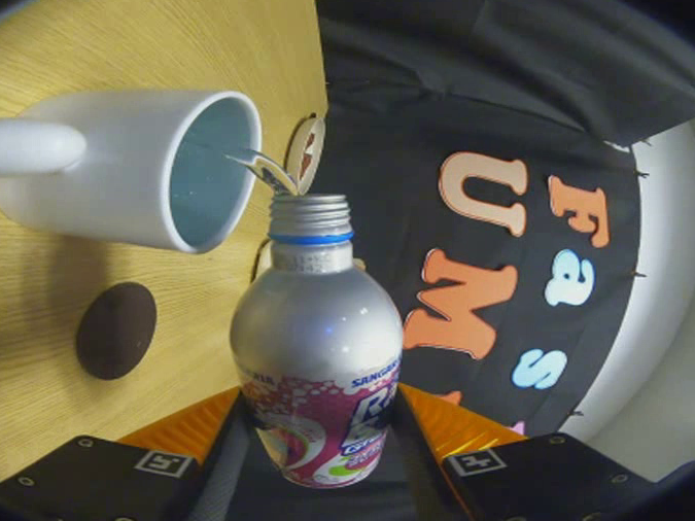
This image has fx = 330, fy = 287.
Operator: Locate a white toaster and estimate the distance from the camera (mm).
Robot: I don't see the white toaster anywhere in the frame.
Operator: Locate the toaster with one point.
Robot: I don't see the toaster anywhere in the frame.
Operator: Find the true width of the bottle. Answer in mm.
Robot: About 62mm.
